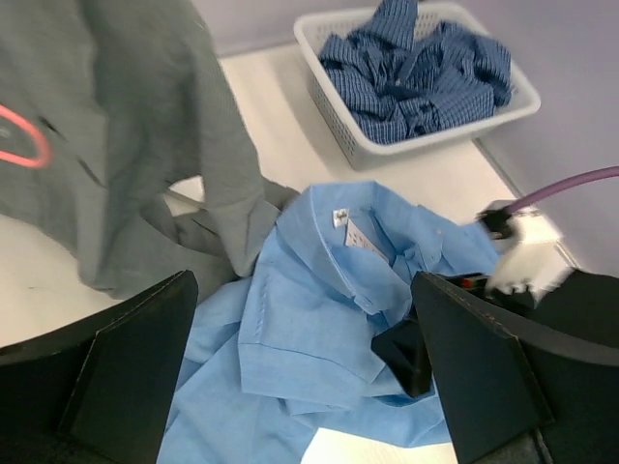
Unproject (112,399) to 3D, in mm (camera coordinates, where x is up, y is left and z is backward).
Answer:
(-38, 46, -87)

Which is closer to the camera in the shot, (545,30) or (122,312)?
(122,312)

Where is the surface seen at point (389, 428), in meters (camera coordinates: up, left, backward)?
(-0.221, -0.090, -0.428)

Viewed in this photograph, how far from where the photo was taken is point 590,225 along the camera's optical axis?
0.626m

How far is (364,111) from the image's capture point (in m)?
0.553

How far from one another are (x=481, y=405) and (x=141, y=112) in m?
0.252

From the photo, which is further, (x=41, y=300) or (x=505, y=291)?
(x=41, y=300)

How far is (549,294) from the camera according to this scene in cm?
20.7

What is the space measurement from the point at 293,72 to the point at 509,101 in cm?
36.3

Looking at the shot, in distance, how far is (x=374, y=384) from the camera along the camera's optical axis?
1.293 feet

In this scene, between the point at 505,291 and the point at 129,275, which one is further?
the point at 129,275

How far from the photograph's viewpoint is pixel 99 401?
82mm

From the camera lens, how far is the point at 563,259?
609 millimetres

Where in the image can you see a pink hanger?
[24,145]

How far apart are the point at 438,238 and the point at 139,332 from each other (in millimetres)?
437

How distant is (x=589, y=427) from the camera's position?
60 millimetres

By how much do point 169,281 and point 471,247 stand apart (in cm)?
45.2

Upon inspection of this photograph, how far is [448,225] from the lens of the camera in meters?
0.502
